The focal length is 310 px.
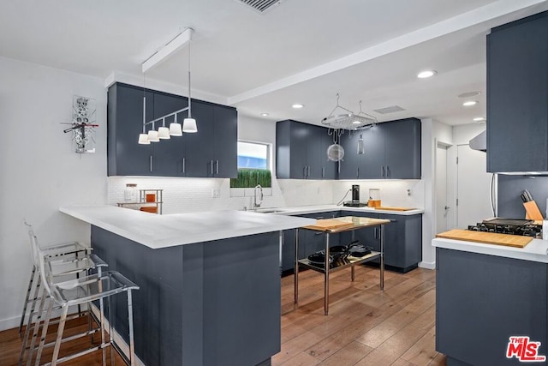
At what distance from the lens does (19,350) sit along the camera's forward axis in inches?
98.6

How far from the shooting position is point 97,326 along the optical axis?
291cm

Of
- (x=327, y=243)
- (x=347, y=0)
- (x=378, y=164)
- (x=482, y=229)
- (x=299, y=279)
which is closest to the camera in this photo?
(x=347, y=0)

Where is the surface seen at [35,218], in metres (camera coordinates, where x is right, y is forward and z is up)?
(-2.28, 3.01, -0.34)

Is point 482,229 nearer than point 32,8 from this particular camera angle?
No

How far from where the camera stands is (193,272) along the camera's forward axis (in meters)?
1.73

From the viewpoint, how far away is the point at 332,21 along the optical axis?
2.22 meters

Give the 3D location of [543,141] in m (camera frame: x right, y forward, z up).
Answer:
(1.64, 1.92, 0.25)

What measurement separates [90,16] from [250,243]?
75.0 inches

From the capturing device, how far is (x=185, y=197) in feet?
13.6

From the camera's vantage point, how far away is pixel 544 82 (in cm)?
190

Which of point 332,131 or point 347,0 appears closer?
point 347,0

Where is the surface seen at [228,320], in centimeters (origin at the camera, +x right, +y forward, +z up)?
(-28, 195, -85)

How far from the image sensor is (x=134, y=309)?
2.28 metres

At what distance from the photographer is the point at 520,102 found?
6.53ft

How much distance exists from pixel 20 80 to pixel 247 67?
2133mm

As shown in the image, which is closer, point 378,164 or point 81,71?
point 81,71

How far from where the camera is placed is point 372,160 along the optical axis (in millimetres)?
5449

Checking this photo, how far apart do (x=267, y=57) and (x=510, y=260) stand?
2.38m

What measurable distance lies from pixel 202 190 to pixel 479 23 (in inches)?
135

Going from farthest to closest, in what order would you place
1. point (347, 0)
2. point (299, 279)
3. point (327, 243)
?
point (299, 279)
point (327, 243)
point (347, 0)

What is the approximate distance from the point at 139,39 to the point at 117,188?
1.71m

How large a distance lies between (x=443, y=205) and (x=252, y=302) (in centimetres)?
474
